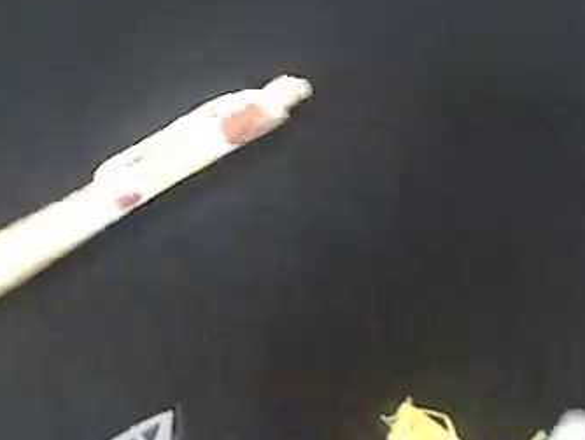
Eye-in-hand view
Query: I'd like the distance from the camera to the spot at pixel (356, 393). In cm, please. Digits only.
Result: 20.0
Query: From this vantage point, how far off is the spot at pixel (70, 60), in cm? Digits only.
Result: 20.5
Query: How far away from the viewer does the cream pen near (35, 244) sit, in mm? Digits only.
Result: 189
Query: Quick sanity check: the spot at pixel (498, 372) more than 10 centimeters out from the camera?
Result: yes
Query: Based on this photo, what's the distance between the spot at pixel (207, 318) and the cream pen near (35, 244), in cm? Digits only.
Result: 4.6
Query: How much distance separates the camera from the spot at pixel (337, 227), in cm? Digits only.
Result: 20.9
